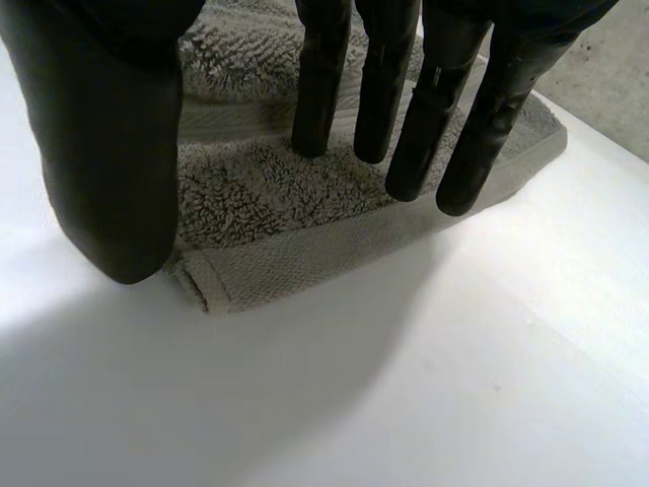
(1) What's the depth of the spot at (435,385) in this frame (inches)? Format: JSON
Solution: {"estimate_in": 4.7}
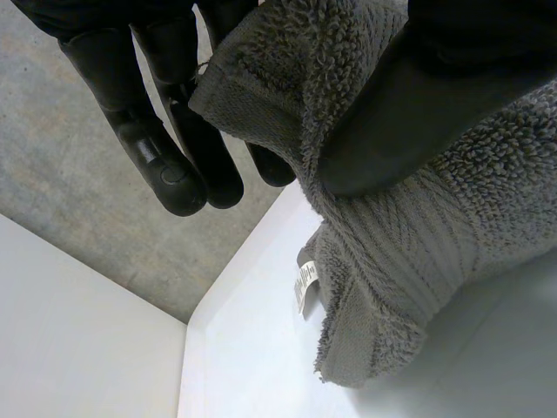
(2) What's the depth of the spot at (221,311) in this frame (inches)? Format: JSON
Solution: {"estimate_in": 20.7}
